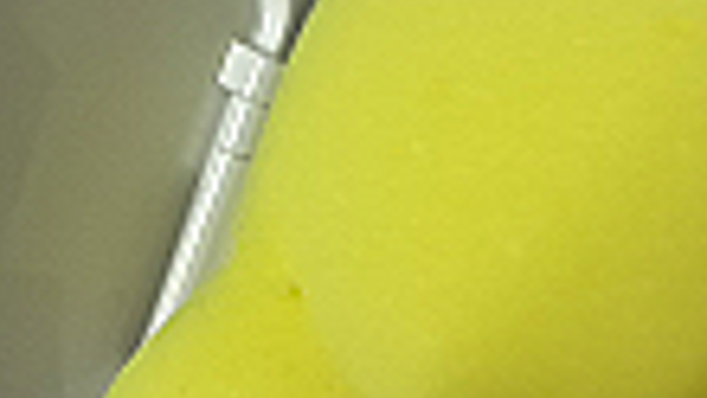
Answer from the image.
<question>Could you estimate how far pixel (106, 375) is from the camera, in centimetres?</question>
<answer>24.0 centimetres, roughly.</answer>
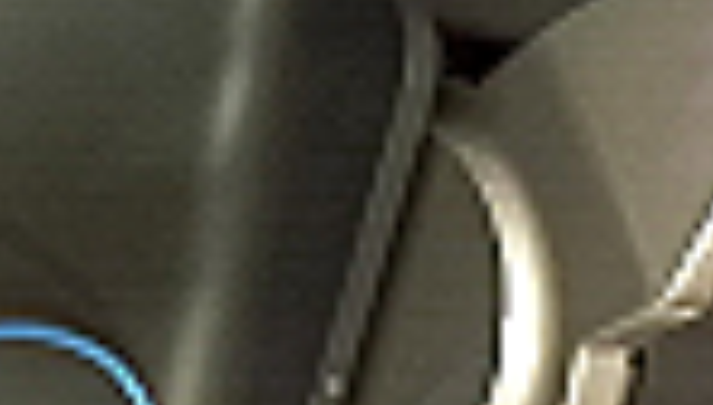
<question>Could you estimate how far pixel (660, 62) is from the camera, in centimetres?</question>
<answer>21.4 centimetres, roughly.</answer>
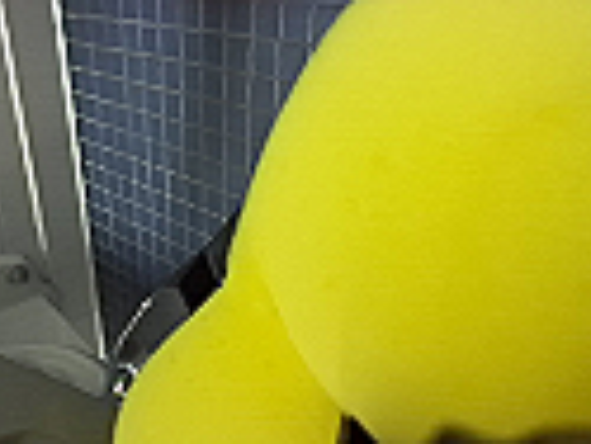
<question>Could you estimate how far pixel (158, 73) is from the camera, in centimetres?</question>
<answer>77.2 centimetres, roughly.</answer>
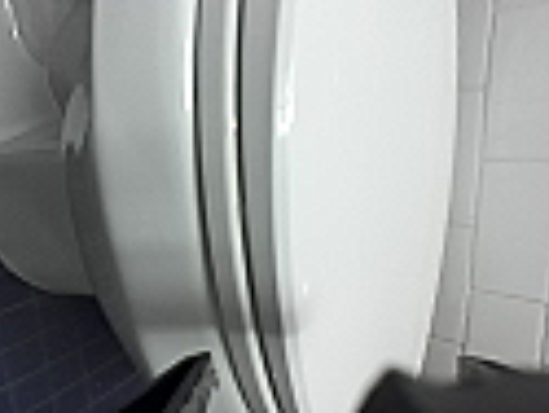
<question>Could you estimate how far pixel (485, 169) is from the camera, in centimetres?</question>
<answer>45.2 centimetres, roughly.</answer>
